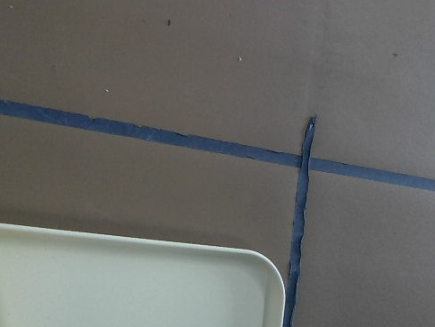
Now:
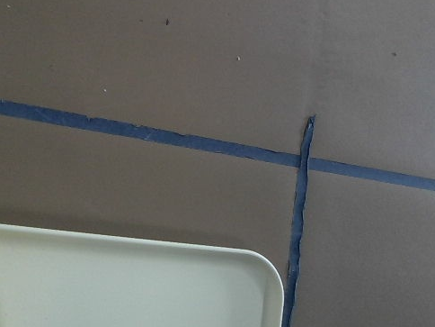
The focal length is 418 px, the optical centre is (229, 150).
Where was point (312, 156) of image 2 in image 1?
[313, 156]
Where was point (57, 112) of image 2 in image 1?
[58, 112]
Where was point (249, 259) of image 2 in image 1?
[250, 259]
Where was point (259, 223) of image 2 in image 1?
[260, 223]
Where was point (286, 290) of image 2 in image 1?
[287, 290]
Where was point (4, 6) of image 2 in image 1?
[7, 7]
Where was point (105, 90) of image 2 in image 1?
[107, 90]
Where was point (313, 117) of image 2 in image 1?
[314, 118]
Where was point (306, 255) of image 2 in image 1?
[307, 255]
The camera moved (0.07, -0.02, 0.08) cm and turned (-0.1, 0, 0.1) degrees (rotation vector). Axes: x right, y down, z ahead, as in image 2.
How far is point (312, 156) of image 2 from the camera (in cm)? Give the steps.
In image 1: (313, 156)
Lens distortion: small
With the camera's turn undone = (313, 156) rotated by (0.1, 0, -0.1) degrees = (313, 155)
Parallax in x = 313 - 312 = 1 px, too small to triangulate
Depth: about 33.9 cm
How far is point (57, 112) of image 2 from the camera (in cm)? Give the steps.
In image 1: (58, 112)
Lens distortion: small
With the camera's turn undone = (58, 112) rotated by (0.1, 0, -0.1) degrees = (58, 112)
Parallax in x = 58 - 57 = 1 px, too small to triangulate
Depth: about 28.2 cm
